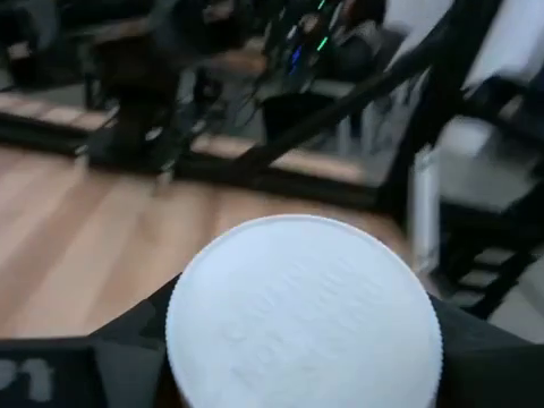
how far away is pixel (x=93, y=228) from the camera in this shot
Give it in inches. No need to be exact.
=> around 14 inches
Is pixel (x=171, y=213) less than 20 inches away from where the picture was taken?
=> yes
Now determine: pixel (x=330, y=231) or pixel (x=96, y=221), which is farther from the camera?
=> pixel (x=96, y=221)
